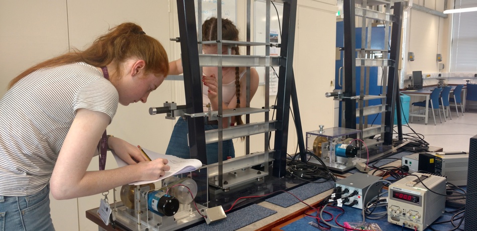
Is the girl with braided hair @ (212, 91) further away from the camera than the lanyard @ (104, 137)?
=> yep
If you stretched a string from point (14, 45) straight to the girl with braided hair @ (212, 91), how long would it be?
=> 118.3 cm
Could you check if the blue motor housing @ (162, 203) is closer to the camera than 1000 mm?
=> nope
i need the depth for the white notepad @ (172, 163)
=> 162.3 cm
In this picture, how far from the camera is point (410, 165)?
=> 220.7 cm
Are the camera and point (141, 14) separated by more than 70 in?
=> yep
